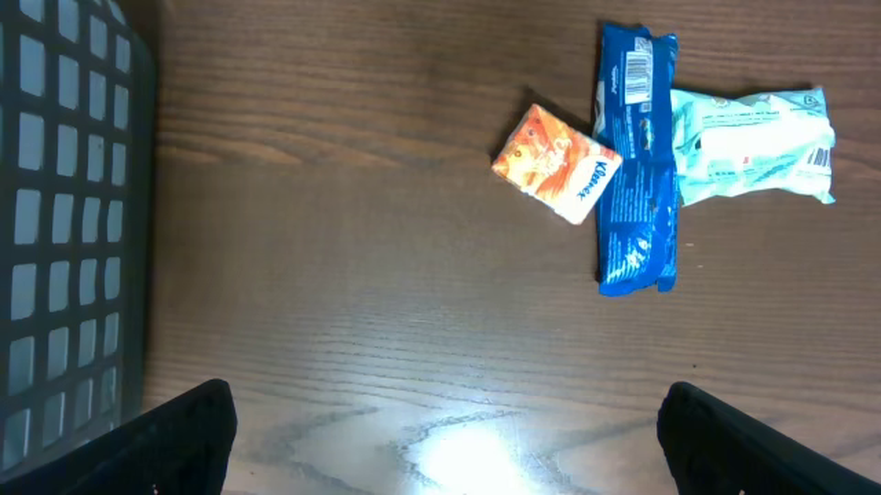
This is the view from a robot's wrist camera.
Q: If the photo is rotated 90 degrees clockwise, which ends up farther left: the barcode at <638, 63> or the orange pack?
A: the orange pack
Q: In a Cartesian frame with y pointing up over the image, would subtracting the y of the barcode from the y of the blue packet at <638, 206> give a positive or negative number?
A: negative
